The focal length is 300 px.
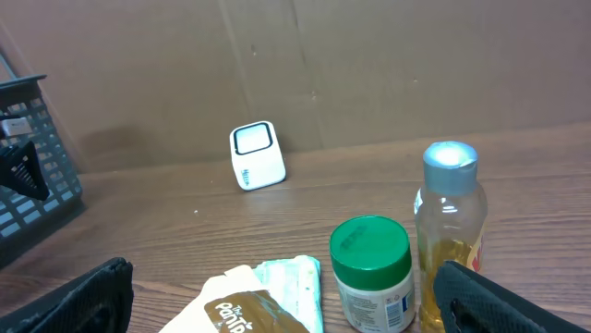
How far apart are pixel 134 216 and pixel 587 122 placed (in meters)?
0.808

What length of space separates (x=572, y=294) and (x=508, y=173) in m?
0.207

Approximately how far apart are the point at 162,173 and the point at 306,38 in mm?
480

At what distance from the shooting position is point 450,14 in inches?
18.66

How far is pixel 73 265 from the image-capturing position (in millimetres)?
465

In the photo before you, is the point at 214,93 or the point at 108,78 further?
the point at 108,78

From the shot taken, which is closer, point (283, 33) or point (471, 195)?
point (471, 195)

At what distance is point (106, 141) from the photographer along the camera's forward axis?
0.842 m

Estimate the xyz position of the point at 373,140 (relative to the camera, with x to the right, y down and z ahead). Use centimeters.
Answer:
(16.3, -5.0, 60.7)

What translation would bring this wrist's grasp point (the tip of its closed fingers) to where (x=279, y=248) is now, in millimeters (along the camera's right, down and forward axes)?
(-18, 74, 296)

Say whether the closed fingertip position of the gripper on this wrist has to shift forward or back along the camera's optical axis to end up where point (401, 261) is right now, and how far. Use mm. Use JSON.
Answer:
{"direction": "forward", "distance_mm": 128}

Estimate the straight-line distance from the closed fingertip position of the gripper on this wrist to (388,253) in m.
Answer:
0.155

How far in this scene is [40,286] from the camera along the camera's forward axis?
0.438 metres

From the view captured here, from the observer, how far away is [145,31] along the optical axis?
0.645 m

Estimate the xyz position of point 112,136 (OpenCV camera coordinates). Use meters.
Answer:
(-0.501, -0.079, 0.825)

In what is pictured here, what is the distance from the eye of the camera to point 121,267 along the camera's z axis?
8.8cm

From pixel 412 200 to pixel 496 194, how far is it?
0.337 ft

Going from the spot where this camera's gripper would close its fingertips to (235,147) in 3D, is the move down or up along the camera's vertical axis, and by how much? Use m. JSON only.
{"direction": "up", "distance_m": 0.068}

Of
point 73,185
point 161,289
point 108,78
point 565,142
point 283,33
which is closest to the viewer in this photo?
point 161,289

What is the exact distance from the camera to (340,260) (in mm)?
235

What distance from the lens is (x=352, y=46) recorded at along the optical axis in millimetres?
538

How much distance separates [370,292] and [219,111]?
1.823 feet

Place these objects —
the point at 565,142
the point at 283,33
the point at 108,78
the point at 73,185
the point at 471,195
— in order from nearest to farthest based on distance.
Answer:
the point at 471,195
the point at 565,142
the point at 283,33
the point at 73,185
the point at 108,78

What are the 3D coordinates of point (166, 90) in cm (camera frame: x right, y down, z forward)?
(-29.6, -17.5, 70.0)

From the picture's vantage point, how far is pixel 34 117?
22.03 inches

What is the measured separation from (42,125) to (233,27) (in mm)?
415

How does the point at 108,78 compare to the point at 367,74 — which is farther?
the point at 108,78
